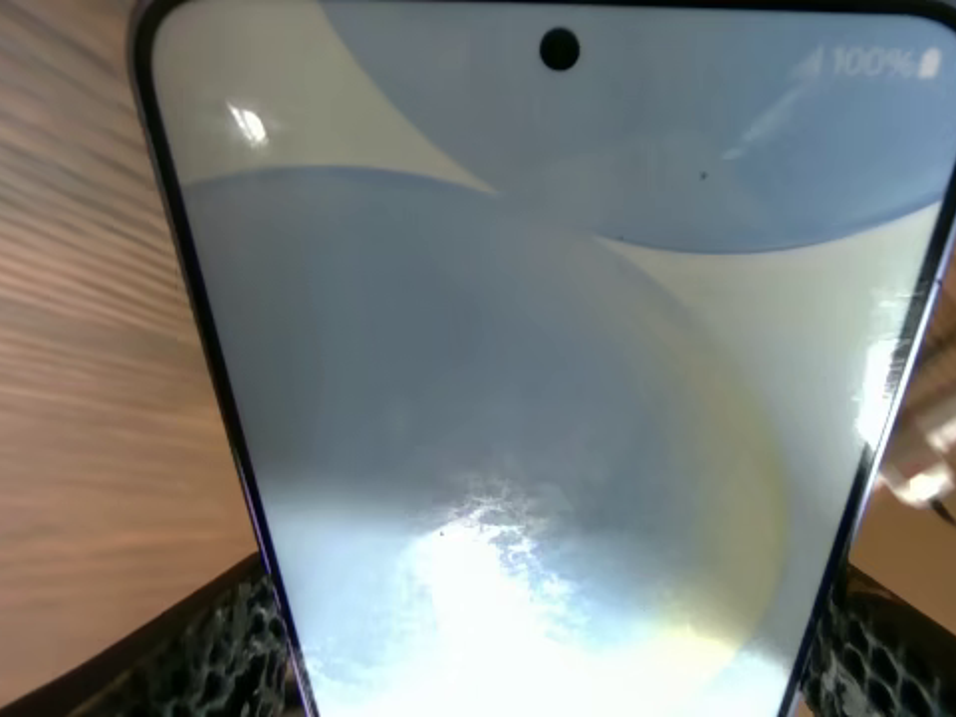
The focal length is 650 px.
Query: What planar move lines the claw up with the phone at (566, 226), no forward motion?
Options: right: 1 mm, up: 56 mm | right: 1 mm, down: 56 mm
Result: right: 1 mm, up: 56 mm
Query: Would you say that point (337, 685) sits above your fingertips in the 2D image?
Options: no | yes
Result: no
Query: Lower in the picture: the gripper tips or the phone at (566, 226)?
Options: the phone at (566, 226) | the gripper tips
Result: the gripper tips
